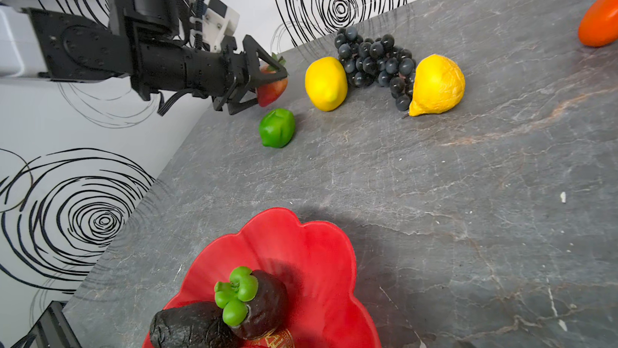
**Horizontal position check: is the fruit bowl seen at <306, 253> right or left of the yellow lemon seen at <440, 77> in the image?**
Left

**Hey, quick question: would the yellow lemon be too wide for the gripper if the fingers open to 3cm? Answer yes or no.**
Yes

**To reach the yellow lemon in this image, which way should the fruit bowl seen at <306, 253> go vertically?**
Up

